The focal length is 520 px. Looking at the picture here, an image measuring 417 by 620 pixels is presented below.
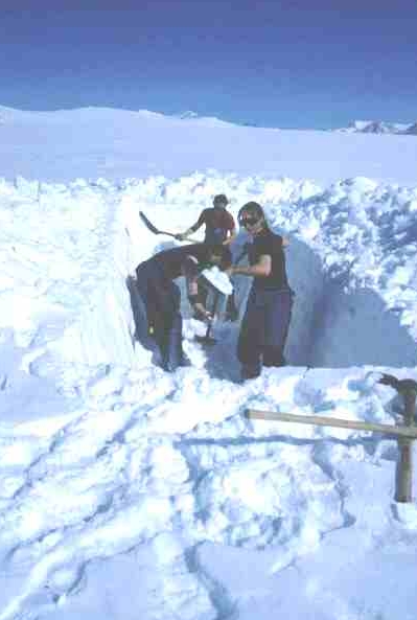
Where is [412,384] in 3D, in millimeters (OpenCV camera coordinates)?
(1042, 379, 2669)

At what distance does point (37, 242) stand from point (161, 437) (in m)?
4.07

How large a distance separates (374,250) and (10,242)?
4.22 metres

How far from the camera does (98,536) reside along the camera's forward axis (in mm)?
2153

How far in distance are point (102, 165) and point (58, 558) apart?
19683 millimetres

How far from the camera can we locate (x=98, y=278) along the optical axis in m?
5.45

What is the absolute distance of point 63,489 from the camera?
2.38 meters

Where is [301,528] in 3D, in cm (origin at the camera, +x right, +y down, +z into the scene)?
(39, 90, 217)

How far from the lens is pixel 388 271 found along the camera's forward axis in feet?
18.7

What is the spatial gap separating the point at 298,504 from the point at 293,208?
7.98 m

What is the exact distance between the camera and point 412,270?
5.49 meters

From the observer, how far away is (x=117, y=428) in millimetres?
2828

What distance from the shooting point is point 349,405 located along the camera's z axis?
2948 mm

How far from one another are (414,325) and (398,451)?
210 cm

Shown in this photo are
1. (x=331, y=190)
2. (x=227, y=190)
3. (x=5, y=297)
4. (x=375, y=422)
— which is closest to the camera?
(x=375, y=422)

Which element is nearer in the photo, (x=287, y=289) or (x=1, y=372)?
(x=1, y=372)

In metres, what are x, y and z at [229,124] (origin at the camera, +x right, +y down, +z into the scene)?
(1.99, -17.58, 49.74)

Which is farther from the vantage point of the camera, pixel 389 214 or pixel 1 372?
pixel 389 214

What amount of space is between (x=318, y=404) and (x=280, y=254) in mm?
2302

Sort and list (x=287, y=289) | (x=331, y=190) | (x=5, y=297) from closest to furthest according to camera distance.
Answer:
(x=5, y=297) < (x=287, y=289) < (x=331, y=190)

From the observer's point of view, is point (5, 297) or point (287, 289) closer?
point (5, 297)

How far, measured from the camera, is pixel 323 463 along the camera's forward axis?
2528mm

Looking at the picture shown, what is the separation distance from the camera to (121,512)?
2.26 meters
